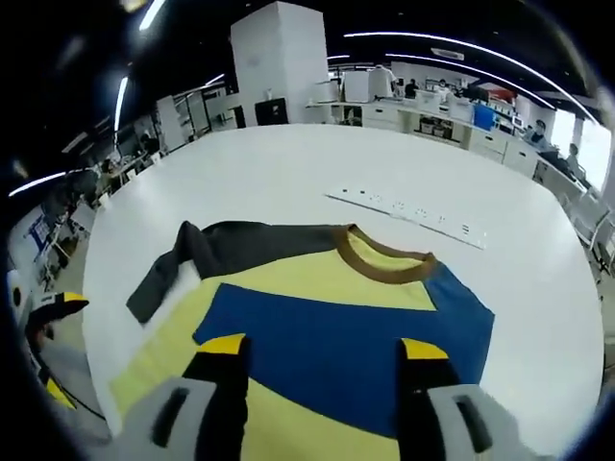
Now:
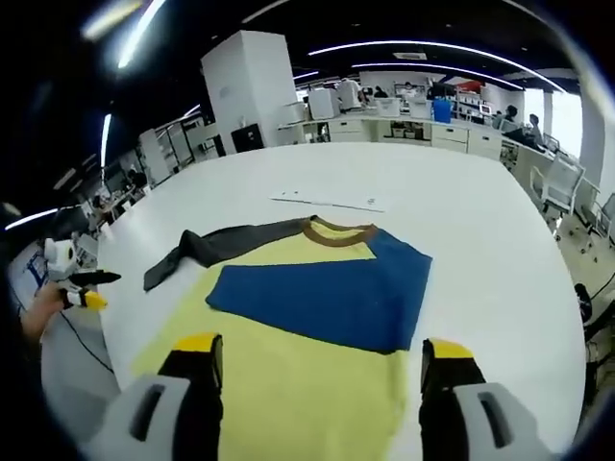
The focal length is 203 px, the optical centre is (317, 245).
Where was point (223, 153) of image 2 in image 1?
[243, 125]
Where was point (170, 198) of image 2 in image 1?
[179, 170]
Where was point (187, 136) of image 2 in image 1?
[207, 106]
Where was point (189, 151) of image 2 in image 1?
[207, 120]
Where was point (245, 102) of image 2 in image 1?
[274, 75]
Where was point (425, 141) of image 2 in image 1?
[453, 142]
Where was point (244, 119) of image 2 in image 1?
[271, 92]
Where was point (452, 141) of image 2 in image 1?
[490, 150]
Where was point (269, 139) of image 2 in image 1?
[295, 116]
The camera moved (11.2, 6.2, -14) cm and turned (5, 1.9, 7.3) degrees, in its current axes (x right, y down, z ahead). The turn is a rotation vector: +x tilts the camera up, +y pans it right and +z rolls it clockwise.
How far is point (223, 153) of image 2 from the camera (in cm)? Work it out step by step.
In image 1: (243, 125)
Lens distortion: too large to triangulate
Depth ≈ 303.2 cm
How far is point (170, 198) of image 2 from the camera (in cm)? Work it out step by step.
In image 1: (179, 170)
Lens distortion: too large to triangulate
Depth ≈ 82.2 cm
